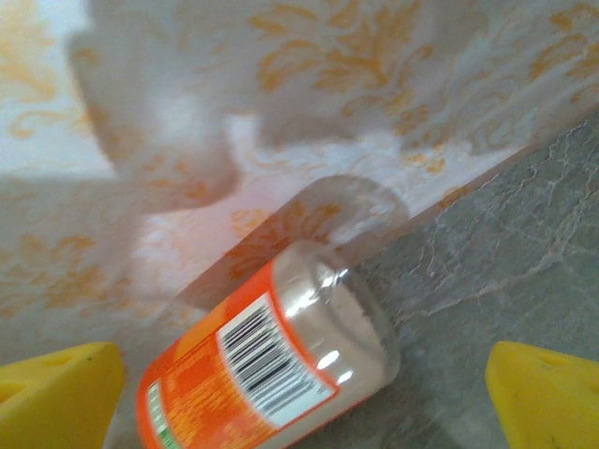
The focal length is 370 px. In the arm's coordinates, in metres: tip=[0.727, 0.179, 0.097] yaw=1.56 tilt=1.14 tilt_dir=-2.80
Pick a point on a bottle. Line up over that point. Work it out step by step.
Bottle: at (298, 346)
Spot straight below the gripper: (343, 370)
Error right in the picture ≈ -0.009 m
Error up in the picture ≈ 0.006 m
Picture right, in the arm's axes = (cos(yaw), sin(yaw)) = (cos(1.56), sin(1.56)) = (0.011, 1.000)
Picture up, in the arm's axes = (-sin(yaw), cos(yaw)) = (-1.000, 0.011)
Move = error right · picture right + error up · picture up = -0.009 · (0.011, 1.000) + 0.006 · (-1.000, 0.011) = (-0.006, -0.009) m
Goal = tip + move = (0.727, 0.179) + (-0.006, -0.009) = (0.721, 0.170) m
Distance to move = √((-0.006)² + (-0.009)²) = 0.011 m
Already lined up (within 0.02 m)? 0.011 < 0.02, so yes
